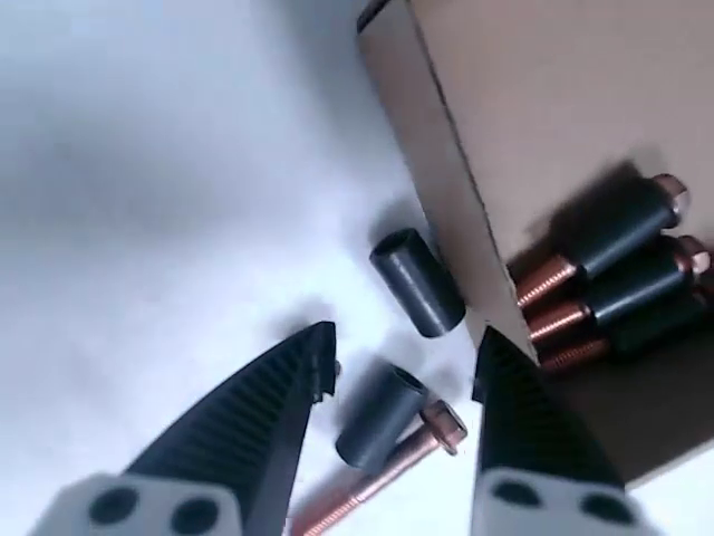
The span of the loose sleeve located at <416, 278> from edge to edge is 1.8 cm.
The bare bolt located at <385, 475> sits 17.7 cm from the camera.
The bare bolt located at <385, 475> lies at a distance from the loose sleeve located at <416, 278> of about 7.3 cm.
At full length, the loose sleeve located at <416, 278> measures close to 3.7 cm.
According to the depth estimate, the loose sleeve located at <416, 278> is 15.6 cm from the camera.
